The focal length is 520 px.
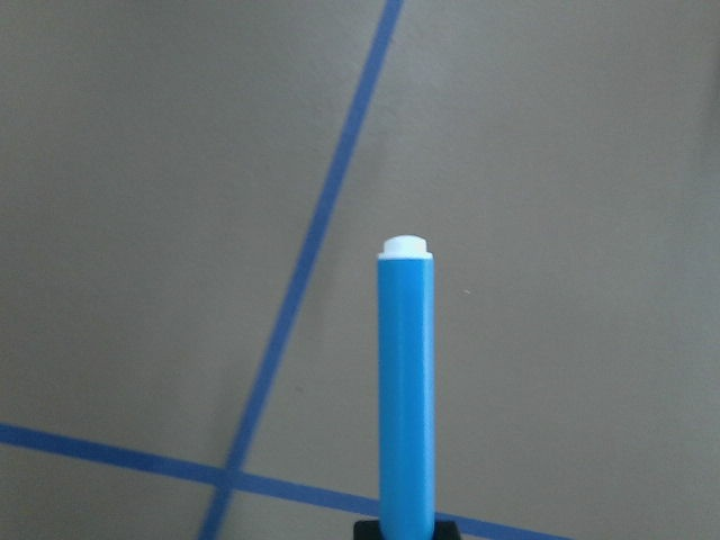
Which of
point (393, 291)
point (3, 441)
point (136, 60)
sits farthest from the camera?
point (136, 60)

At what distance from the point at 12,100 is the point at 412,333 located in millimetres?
262

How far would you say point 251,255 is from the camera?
11.51 inches

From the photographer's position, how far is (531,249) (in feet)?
1.08

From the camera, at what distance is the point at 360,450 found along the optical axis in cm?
30.1

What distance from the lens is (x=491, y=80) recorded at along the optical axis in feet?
1.08

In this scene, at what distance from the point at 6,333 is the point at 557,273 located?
316 mm

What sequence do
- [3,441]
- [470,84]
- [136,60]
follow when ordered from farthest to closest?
[470,84]
[136,60]
[3,441]

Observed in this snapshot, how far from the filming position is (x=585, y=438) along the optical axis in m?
0.33

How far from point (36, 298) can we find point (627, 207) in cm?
35.8

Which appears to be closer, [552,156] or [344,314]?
[344,314]

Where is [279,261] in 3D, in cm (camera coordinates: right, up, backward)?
(-4.6, 0.4, -29.6)

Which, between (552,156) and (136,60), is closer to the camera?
(136,60)

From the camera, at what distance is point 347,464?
29.8 cm

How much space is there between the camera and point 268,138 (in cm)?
29.8

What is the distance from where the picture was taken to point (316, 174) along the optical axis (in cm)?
30.3

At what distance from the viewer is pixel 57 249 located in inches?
10.70

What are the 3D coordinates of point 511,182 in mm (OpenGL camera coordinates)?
(96, 54, -328)

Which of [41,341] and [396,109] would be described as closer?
[41,341]

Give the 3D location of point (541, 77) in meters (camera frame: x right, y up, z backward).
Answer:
(0.118, 0.124, -0.336)

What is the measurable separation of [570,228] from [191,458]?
0.27 m

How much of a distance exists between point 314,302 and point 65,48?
0.628 ft

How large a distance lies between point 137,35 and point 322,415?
23.6 cm
